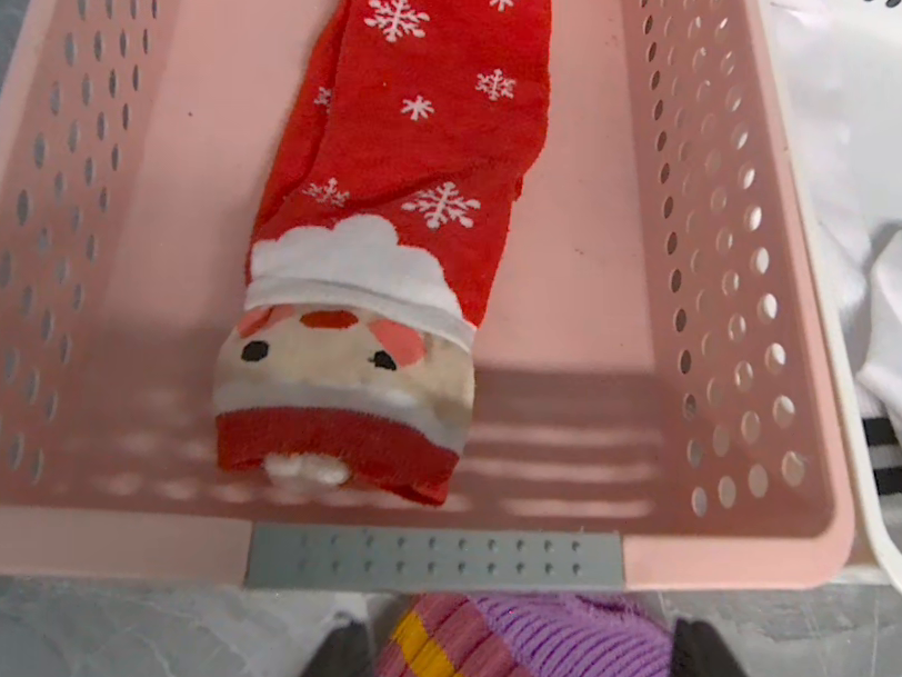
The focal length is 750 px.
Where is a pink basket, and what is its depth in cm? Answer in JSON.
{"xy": [654, 458], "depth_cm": 26.6}
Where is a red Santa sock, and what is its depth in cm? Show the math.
Location: (418, 125)
Endpoints: (295, 105), (529, 167)
Apparent size = √((529 - 295)² + (167 - 105)²) = 242 px
True size ≈ 9.0 cm
Distance from the camera = focal length × true size / apparent size = 750 × 9.0 / 242 = 27.9 cm
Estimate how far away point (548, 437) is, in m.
0.259
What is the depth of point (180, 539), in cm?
14.2
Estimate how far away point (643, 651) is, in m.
0.226
